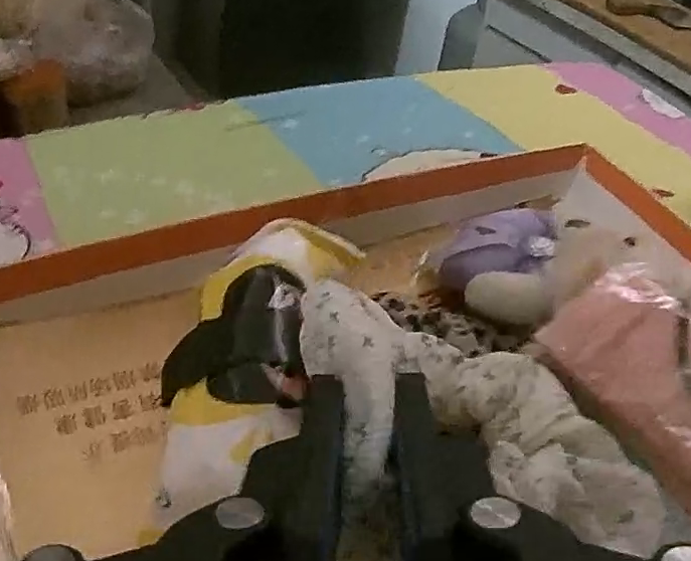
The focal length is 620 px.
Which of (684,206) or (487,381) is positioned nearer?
(487,381)

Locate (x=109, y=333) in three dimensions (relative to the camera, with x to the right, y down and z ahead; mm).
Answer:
(-84, 20, 208)

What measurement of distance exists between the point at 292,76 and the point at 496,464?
203.3 centimetres

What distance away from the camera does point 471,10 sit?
140.7cm

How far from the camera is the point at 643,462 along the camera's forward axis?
15.0 cm

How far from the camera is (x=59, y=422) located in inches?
7.10

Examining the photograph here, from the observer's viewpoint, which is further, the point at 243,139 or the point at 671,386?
the point at 243,139

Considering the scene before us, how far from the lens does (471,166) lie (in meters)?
0.26

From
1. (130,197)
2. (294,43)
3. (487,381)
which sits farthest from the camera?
(294,43)

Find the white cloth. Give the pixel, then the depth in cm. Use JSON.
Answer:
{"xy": [510, 405], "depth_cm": 12.6}

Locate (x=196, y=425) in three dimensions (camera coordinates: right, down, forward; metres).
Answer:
(-0.038, 0.037, 0.151)

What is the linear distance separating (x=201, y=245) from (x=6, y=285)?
0.237ft

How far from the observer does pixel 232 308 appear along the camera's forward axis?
0.576 ft

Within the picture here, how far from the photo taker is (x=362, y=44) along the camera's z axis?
207.9cm

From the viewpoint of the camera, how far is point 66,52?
0.81 metres

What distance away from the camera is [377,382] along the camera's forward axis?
0.12 m

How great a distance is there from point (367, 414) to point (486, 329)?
101 mm

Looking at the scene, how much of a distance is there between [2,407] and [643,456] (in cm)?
19.5
